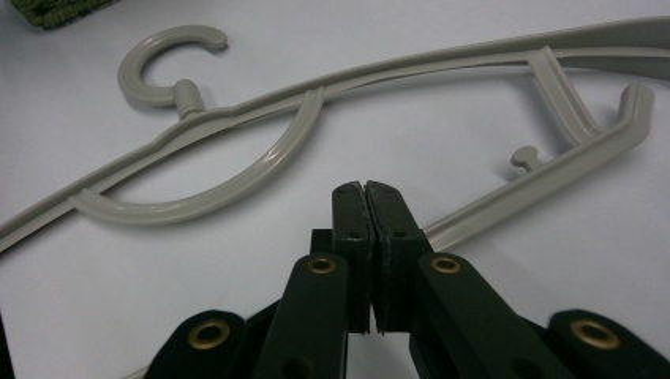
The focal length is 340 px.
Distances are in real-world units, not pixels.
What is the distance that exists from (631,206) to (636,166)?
19 millimetres

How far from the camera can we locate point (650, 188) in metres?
0.128

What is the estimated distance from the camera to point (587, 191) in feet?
0.427

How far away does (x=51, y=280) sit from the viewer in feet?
0.452

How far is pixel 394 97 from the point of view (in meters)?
0.166

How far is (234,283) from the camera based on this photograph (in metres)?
0.128

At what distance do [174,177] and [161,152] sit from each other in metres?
0.017

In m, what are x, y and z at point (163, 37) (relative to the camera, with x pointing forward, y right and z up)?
(0.208, -0.104, 0.093)

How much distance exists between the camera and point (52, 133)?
0.598ft

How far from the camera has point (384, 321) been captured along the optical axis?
0.075 m

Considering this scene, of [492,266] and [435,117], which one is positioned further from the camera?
[435,117]

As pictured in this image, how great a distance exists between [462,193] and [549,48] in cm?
8.6

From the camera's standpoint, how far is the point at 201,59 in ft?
0.653

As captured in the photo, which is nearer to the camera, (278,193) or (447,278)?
(447,278)

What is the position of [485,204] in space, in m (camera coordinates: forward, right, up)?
(0.127, 0.056, -0.006)

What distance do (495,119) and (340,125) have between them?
0.069m

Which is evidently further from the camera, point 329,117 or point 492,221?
point 329,117
